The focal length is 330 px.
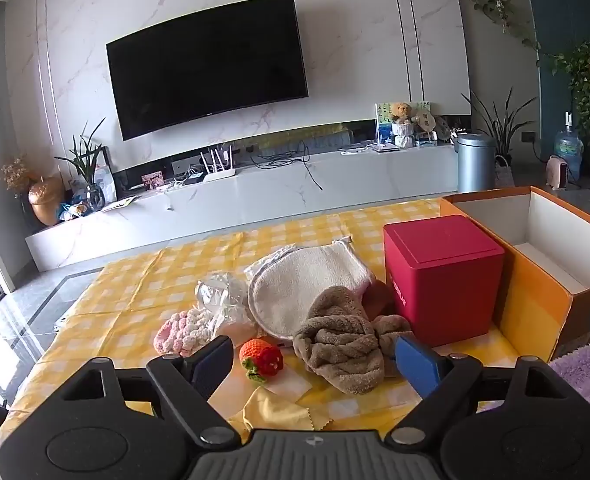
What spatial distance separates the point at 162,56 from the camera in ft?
5.440

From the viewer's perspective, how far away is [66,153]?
6.269ft

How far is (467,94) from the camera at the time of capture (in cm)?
194.7

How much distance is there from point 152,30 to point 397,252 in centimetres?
206.1

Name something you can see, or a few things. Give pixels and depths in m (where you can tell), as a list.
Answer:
- brown towel (341,343): 0.324 m
- crocheted strawberry (262,360): 0.343 m
- crinkled clear bag (221,297)

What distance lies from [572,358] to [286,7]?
207.0 centimetres

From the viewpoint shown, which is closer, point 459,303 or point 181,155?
point 459,303

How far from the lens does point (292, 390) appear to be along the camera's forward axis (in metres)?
0.335

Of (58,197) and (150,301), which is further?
(58,197)

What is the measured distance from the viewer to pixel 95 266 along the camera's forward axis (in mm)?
1863

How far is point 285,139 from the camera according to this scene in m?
2.059

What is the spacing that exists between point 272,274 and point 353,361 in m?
0.176

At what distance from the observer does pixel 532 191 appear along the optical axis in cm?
48.8

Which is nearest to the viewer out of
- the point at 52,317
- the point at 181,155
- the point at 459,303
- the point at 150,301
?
the point at 459,303

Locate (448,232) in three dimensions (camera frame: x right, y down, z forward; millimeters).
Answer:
(187, -12, 368)

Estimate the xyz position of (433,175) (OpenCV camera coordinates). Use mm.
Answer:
(885, -430, 1945)

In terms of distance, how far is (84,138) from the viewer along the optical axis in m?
1.887

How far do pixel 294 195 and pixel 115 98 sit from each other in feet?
4.410
